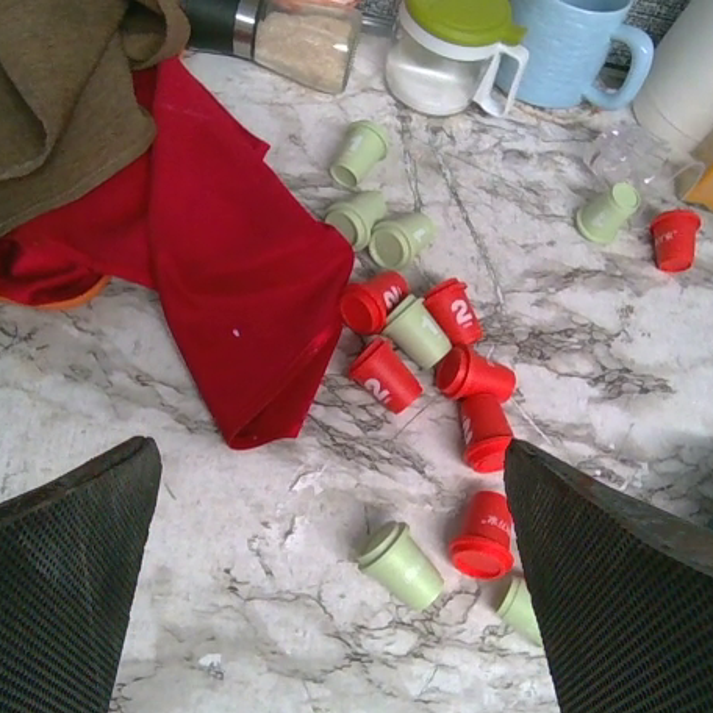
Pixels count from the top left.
Current distance from fingertips to the brown cloth at column 17, row 116, in mm? Leave out the unit. 347
Is the red cloth at column 199, row 225 beyond where the jaws end up after a 430 millimetres advance along their pointing direction? no
How big is the sideways gap from the hand to the red cloth at column 199, row 225, and which way, in mm? 80 to the left
